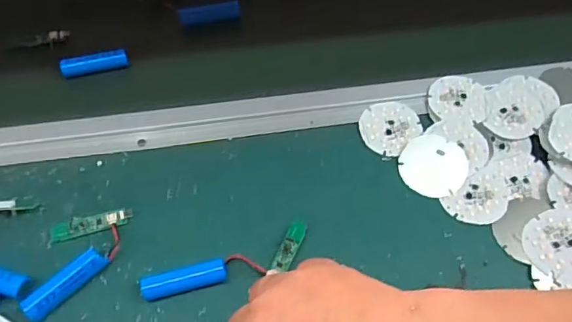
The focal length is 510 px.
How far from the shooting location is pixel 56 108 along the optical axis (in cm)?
54.6

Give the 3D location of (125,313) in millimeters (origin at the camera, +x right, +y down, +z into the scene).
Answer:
(-126, 121, 401)

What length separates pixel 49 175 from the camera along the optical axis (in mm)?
465

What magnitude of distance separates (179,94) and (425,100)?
275mm

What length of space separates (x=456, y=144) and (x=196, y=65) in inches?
11.79

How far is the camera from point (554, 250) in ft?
1.40

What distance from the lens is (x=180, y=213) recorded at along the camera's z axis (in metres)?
0.45

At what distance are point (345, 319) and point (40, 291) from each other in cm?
29.6

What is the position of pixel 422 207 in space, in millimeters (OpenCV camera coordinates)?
(123, 42, 456)

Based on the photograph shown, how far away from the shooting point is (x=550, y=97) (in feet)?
1.69

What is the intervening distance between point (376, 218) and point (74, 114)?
1.119 ft

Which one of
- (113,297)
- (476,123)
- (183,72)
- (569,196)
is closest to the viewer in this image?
(113,297)

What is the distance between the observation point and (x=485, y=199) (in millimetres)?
458

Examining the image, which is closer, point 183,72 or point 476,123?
point 476,123

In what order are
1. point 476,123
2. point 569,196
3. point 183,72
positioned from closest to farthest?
point 569,196 → point 476,123 → point 183,72

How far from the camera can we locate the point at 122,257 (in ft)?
1.40

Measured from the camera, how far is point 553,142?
1.555 ft

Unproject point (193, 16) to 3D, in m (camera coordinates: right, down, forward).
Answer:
(-0.103, -0.161, 0.564)

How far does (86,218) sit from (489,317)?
35.7cm

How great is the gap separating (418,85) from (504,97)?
8.5cm

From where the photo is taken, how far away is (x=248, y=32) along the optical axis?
60.4cm

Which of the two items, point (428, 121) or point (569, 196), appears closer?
point (569, 196)
